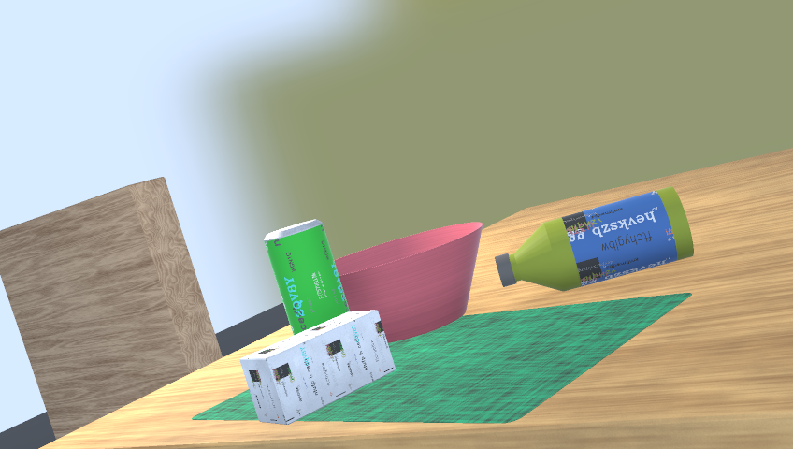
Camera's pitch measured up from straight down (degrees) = 85
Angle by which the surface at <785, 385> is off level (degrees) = 0
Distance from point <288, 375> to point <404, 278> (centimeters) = 17.2
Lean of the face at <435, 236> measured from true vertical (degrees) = 26
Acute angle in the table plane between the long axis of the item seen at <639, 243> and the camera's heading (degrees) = 82
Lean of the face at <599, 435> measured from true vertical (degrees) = 0
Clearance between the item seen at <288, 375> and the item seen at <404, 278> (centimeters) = 5.0
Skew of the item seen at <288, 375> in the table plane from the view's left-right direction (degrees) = 40
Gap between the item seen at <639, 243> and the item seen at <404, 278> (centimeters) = 1.9
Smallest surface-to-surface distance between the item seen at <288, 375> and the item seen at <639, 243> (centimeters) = 15.3
